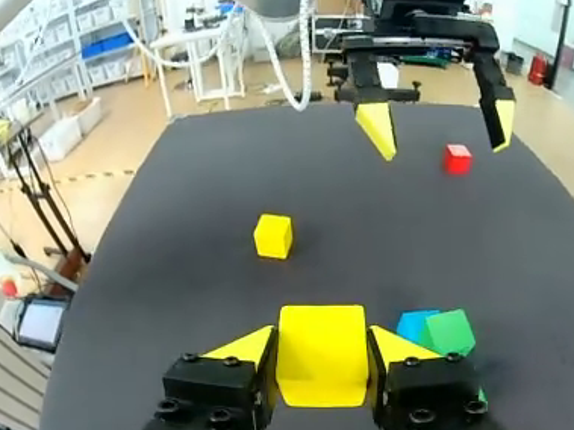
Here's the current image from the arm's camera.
How far from pixel <123, 109> is the yellow cube at pixel <323, 356>? (Unit: centimetres) Round it.
Answer: 349
Now determine: the yellow cube at pixel <323, 356> or the green cube at pixel <450, 332>, which is farther from the camera?
Answer: green cube
Estimate the camera's range to pixel <85, 93>. (Unit: centimetres) Round it.
Answer: 362
In this picture, how far from the camera is pixel <123, 109>? (Unit: centimetres) Round it.
Answer: 291
Looking at this photo, what's the depth of pixel <423, 244>? (Unit: centimetres) Round it.
Answer: 32
Under 10 cm from the camera, pixel <294, 408>? Return a boolean.
Answer: False
